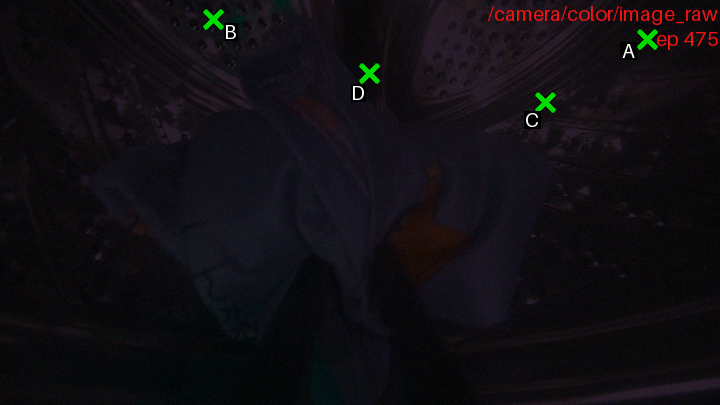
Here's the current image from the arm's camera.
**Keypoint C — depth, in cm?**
That's 27.2 centimeters.

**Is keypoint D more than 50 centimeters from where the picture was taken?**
no

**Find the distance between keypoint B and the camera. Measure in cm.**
About 24.3 centimeters.

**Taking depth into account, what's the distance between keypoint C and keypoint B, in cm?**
Somewhere around 33.1 centimeters.

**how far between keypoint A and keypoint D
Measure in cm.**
Just about 24.0 centimeters.

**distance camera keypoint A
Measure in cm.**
Around 21.0 centimeters.

